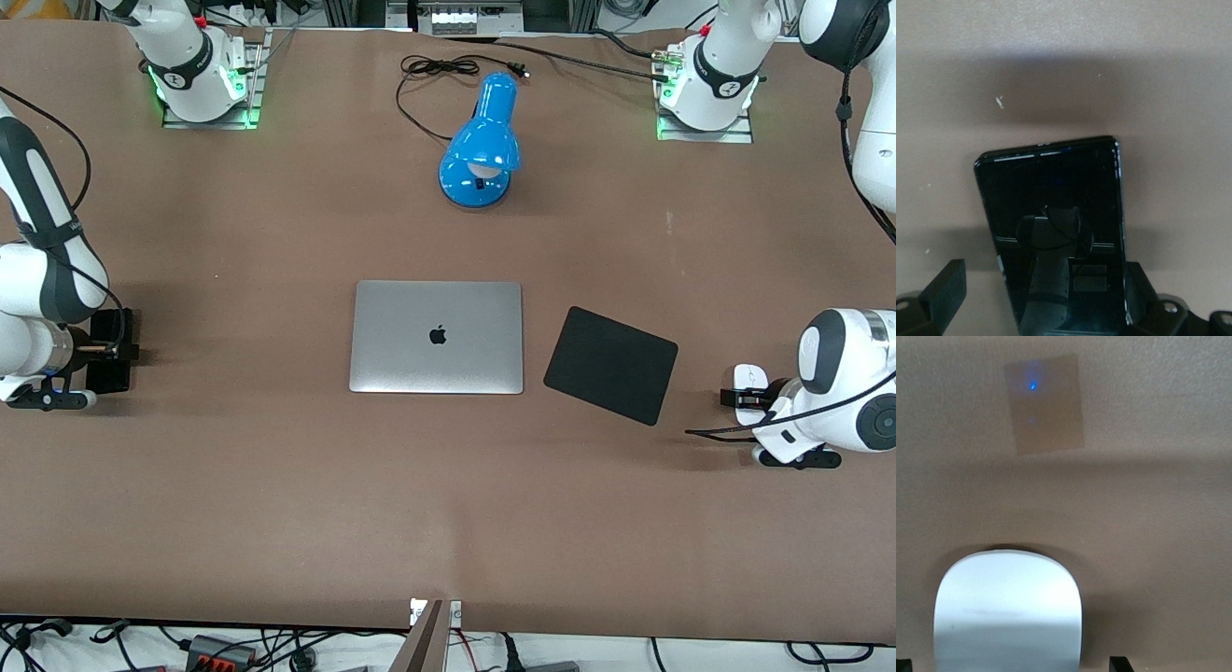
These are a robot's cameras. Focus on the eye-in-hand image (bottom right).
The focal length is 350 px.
Prompt: sideways and vertical correction to aim the gripper at the mouse @ [1009, 648]?
Response: The gripper is lined up with the mouse @ [1009, 648] once it moves 0 mm left and 16 mm up.

